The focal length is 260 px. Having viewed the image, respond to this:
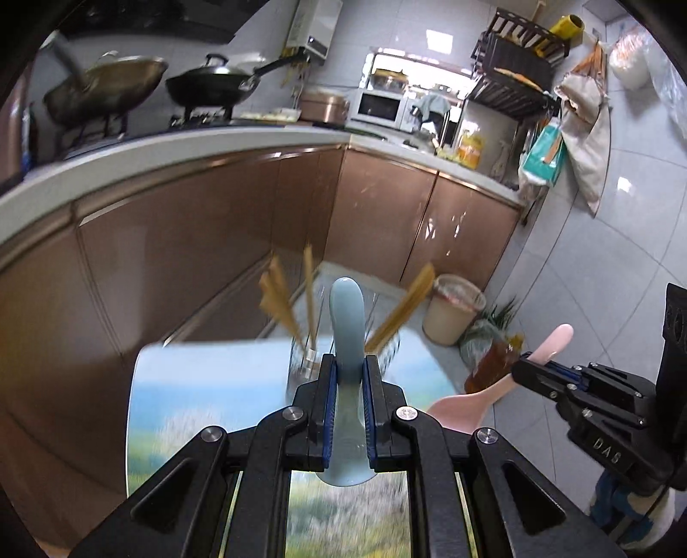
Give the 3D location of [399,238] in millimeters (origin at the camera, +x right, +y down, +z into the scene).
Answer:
(255, -270, 1307)

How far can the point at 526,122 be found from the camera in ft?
3.432

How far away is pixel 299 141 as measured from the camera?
2.259 feet

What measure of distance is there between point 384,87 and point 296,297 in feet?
4.750

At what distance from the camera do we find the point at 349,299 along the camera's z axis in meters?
0.108

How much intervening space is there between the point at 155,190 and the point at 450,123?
180.5 cm

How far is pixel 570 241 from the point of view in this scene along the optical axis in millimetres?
781

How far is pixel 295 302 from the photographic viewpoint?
129.0 cm

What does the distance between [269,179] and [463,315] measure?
975 millimetres

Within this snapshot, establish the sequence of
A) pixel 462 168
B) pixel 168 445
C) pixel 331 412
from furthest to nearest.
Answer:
pixel 462 168 → pixel 168 445 → pixel 331 412

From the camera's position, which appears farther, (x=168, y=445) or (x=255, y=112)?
(x=255, y=112)

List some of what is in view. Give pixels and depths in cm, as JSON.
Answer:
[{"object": "light blue ceramic spoon", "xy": [347, 317], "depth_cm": 10.9}]

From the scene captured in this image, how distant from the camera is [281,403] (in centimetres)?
39.0

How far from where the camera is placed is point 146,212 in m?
0.315

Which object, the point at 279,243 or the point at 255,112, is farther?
the point at 255,112

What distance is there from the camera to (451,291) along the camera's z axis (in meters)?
1.197

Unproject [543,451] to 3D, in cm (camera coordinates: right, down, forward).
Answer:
(62.6, 51.2, 55.9)

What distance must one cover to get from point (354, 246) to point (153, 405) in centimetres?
122.7
